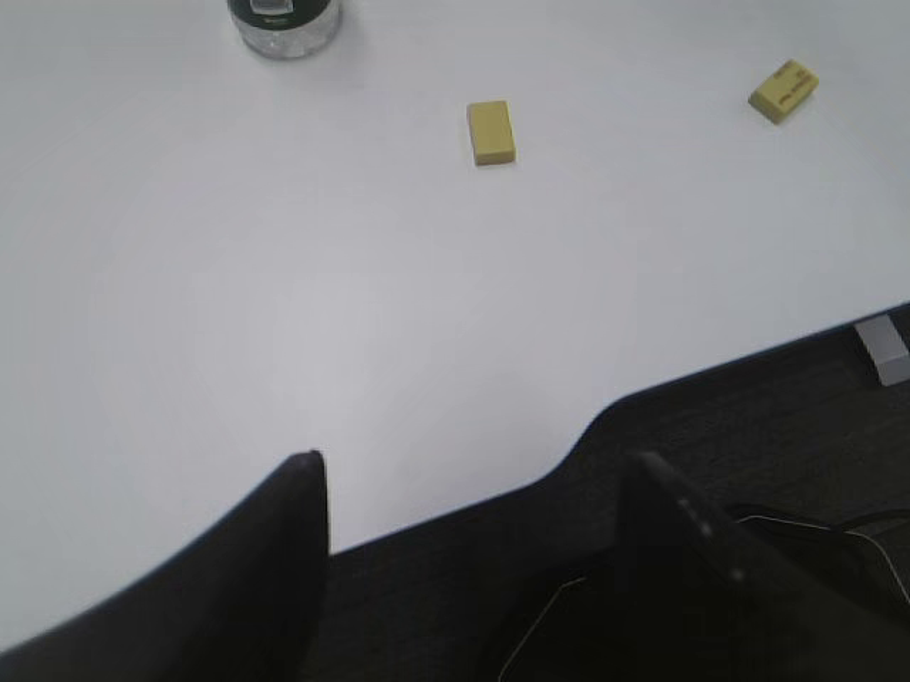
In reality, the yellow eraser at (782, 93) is 2.1 centimeters wide.
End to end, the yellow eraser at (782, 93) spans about 3.4 centimeters.
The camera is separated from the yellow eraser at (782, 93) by 38.4 centimeters.
